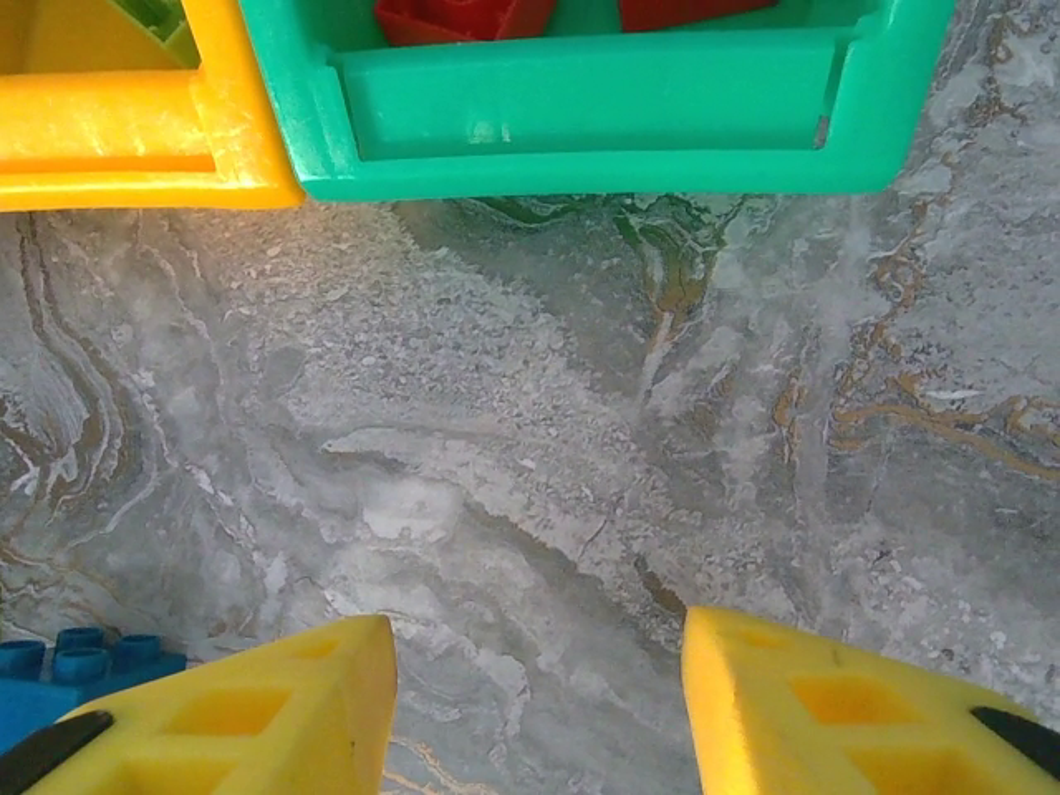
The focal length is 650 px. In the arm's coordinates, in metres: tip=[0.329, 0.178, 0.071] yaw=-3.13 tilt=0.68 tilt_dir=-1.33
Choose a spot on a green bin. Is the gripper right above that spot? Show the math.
Green bin: at (792, 98)
Going straight down, the gripper lands at: (581, 606)
Offset right in the picture ≈ 0.045 m
Offset up in the picture ≈ 0.091 m
Picture right, in the arm's axes = (cos(yaw), sin(yaw)) = (cos(-3.13), sin(-3.13)) = (-1.000, -0.012)
Picture up, in the arm's axes = (-sin(yaw), cos(yaw)) = (0.012, -1.000)
Move = offset right · picture right + offset up · picture up = 0.045 · (-1.000, -0.012) + 0.091 · (0.012, -1.000) = (-0.044, -0.092) m
New position = tip + move = (0.329, 0.178) + (-0.044, -0.092) = (0.285, 0.086) m
Distance to move = √((-0.044)² + (-0.092)²) = 0.102 m
Lined up (within 0.02 m)? 0.102 ≥ 0.02, so no
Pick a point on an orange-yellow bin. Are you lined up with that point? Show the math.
Orange-yellow bin: at (108, 125)
Going straight down, the gripper lands at: (581, 606)
Offset right in the picture ≈ -0.094 m
Offset up in the picture ≈ 0.103 m
Picture right, in the arm's axes = (cos(yaw), sin(yaw)) = (cos(-3.13), sin(-3.13)) = (-1.000, -0.012)
Picture up, in the arm's axes = (-sin(yaw), cos(yaw)) = (0.012, -1.000)
Move = offset right · picture right + offset up · picture up = -0.094 · (-1.000, -0.012) + 0.103 · (0.012, -1.000) = (0.095, -0.102) m
New position = tip + move = (0.329, 0.178) + (0.095, -0.102) = (0.424, 0.076) m
Distance to move = √(0.095² + (-0.102)²) = 0.139 m
Lined up (within 0.02 m)? 0.139 ≥ 0.02, so no
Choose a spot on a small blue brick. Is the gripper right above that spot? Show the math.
Small blue brick: at (45, 683)
Going straight down, the gripper lands at: (581, 606)
Offset right in the picture ≈ -0.106 m
Offset up in the picture ≈ -0.013 m
Picture right, in the arm's axes = (cos(yaw), sin(yaw)) = (cos(-3.13), sin(-3.13)) = (-1.000, -0.012)
Picture up, in the arm's axes = (-sin(yaw), cos(yaw)) = (0.012, -1.000)
Move = offset right · picture right + offset up · picture up = -0.106 · (-1.000, -0.012) + (-0.013) · (0.012, -1.000) = (0.106, 0.014) m
New position = tip + move = (0.329, 0.178) + (0.106, 0.014) = (0.435, 0.192) m
Distance to move = √(0.106² + 0.014²) = 0.107 m
Lined up (within 0.02 m)? 0.107 ≥ 0.02, so no
